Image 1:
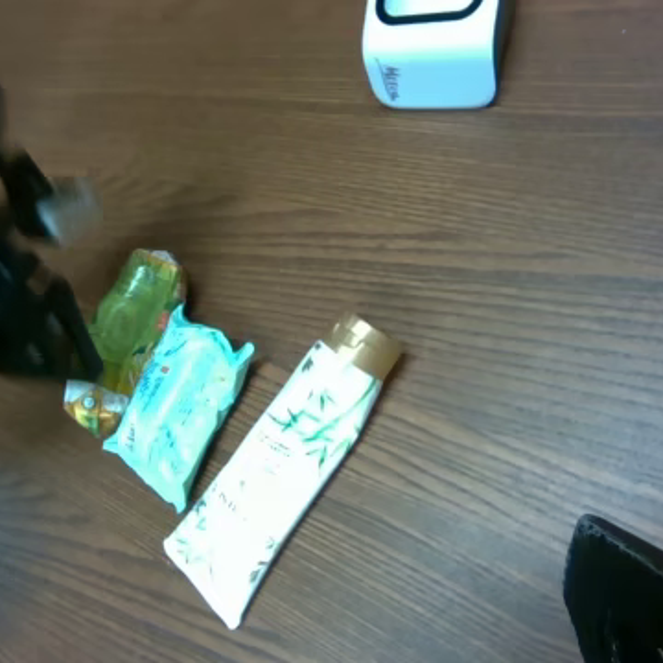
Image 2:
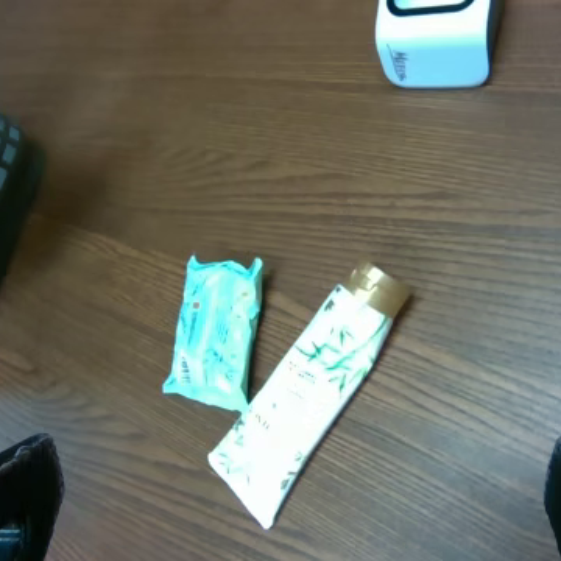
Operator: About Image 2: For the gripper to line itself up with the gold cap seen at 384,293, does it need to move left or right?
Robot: right
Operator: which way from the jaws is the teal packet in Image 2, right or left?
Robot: left
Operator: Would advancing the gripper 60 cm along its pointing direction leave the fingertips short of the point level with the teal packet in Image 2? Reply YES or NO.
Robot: NO
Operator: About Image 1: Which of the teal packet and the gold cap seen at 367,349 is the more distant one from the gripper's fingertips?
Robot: the teal packet
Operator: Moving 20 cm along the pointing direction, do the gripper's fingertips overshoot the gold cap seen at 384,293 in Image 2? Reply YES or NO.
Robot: NO
